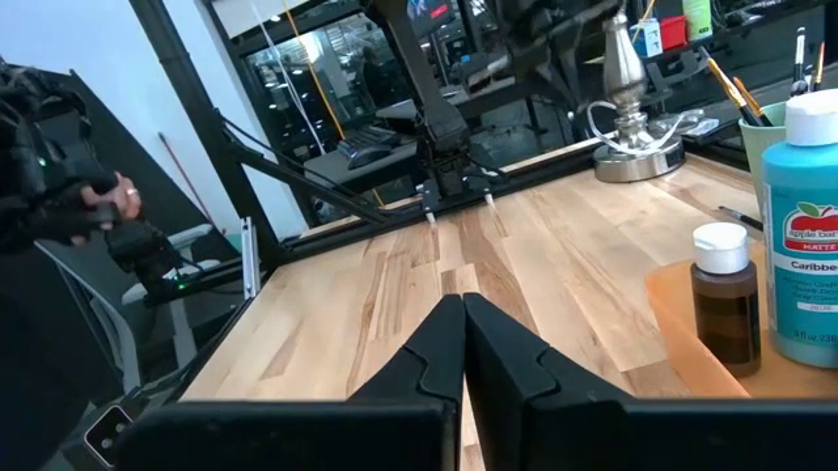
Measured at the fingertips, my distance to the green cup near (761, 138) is 387 millimeters.
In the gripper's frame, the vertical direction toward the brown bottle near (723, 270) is down.
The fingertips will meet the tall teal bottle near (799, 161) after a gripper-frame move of 182 millimeters to the right, 15 millimeters up and 123 millimeters forward.
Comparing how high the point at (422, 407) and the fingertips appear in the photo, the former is lower.
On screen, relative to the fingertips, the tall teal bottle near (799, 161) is higher.
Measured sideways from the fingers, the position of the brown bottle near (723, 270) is 162 millimeters to the right.
